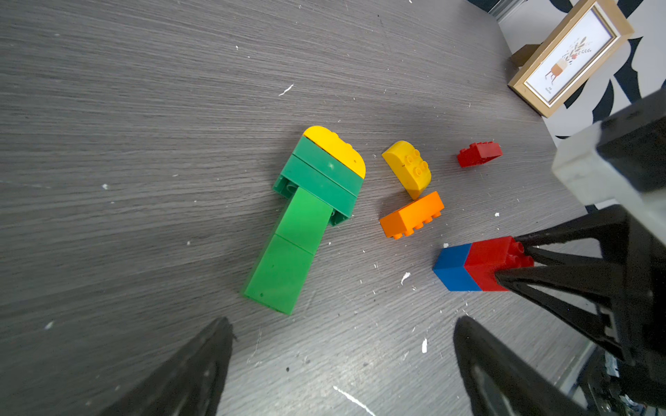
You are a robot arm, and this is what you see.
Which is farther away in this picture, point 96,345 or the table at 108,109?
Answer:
The table at 108,109.
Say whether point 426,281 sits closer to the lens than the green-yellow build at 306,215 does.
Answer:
No.
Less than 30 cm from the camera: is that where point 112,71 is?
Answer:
Yes.
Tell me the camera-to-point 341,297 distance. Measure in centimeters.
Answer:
19.5 cm.
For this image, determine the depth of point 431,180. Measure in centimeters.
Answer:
29.9 cm.
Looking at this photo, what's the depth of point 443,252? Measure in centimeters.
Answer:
26.2 cm.
